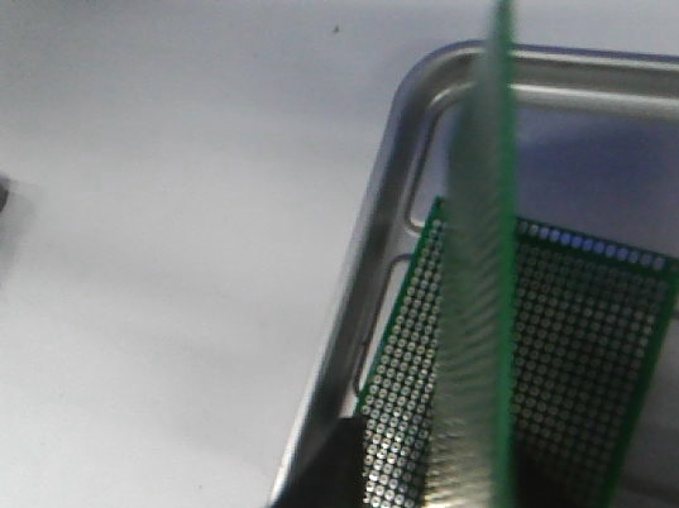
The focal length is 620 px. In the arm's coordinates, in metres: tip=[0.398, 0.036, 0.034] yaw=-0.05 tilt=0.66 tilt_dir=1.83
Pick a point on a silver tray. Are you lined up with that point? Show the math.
Silver tray: at (673, 157)
Where the gripper would land if it went straight down: (442, 459)
Gap right in the picture ≈ 0.056 m
Gap up in the picture ≈ 0.066 m
Picture right, in the arm's axes = (cos(yaw), sin(yaw)) = (cos(-0.05), sin(-0.05)) = (0.999, -0.050)
Picture up, in the arm's axes = (-sin(yaw), cos(yaw)) = (0.050, 0.999)
Move = gap right × picture right + gap up × picture up = 0.056 × (0.999, -0.050) + 0.066 × (0.050, 0.999) = (0.059, 0.063) m
Target = tip + move = (0.398, 0.036) + (0.059, 0.063) = (0.457, 0.099) m
Distance to move = √(0.059² + 0.063²) = 0.086 m
Lined up (within 0.02 m)? 0.086 ≥ 0.02, so no
